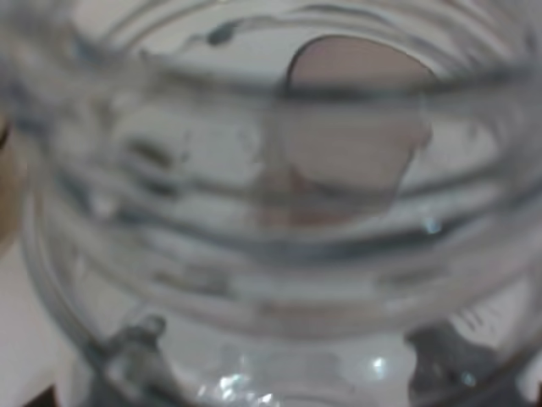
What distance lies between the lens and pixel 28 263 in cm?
23.1

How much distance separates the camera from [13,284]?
0.745 feet

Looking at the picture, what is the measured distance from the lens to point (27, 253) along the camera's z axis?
23.3 cm

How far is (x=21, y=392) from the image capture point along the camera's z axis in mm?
216

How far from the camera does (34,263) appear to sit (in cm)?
23.1

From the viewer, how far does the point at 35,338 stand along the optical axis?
0.730ft

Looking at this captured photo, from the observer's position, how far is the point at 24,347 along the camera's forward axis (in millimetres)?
220
